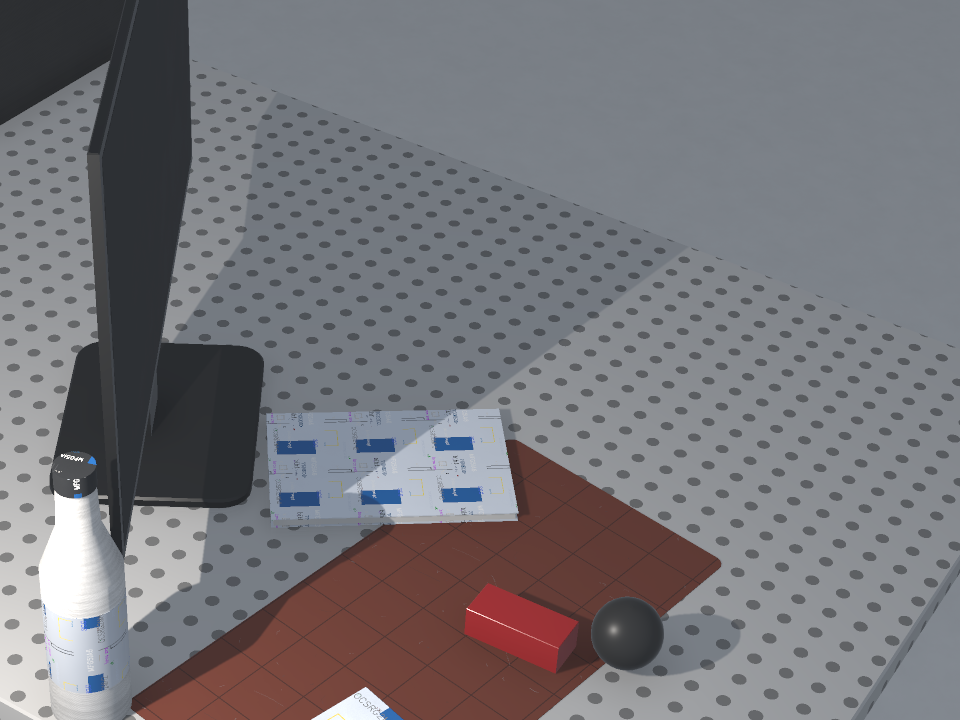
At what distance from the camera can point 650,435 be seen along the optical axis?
6.106 feet

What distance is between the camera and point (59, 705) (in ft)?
5.03

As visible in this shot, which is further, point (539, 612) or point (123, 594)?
point (539, 612)

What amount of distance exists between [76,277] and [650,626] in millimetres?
719

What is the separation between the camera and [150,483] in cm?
175.3

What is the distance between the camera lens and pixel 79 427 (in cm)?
180.7

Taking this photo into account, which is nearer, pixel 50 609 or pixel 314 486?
pixel 50 609

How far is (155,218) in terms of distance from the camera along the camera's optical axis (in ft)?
5.51

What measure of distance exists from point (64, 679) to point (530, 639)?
1.164 feet

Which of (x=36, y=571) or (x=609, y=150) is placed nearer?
(x=36, y=571)

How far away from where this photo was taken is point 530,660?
1622 mm

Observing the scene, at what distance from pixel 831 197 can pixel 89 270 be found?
223.8 cm

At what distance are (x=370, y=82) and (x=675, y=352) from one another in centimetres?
236.5

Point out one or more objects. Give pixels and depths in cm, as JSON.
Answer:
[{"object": "block", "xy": [521, 628], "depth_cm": 161.4}, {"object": "book", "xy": [388, 468], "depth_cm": 178.8}]

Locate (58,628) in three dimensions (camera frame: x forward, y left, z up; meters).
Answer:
(1.482, 0.300, -0.191)

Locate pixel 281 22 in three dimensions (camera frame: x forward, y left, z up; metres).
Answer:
(4.408, 0.420, 0.714)

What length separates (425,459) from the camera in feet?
5.91

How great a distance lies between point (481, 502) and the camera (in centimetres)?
175.9
